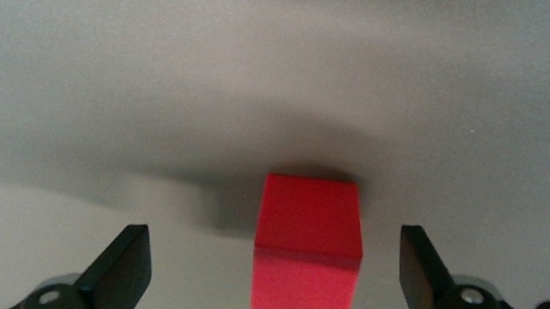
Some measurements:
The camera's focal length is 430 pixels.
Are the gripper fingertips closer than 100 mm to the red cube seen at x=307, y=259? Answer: Yes
